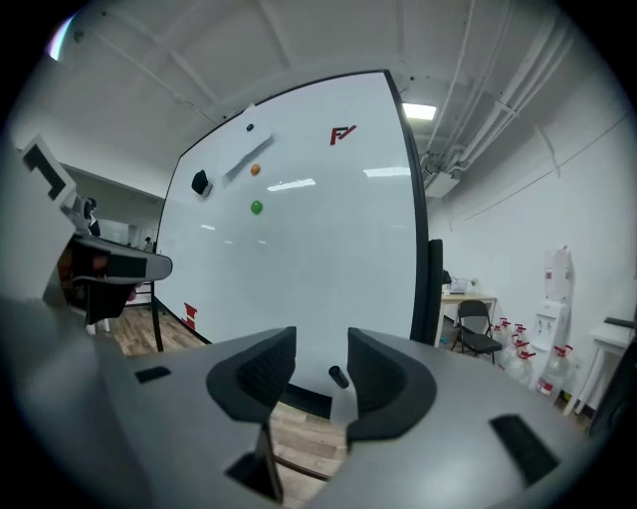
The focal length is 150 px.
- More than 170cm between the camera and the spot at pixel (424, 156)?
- yep
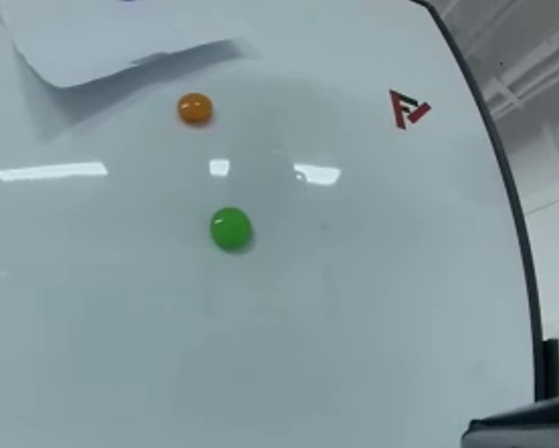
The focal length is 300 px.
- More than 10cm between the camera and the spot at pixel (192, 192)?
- yep
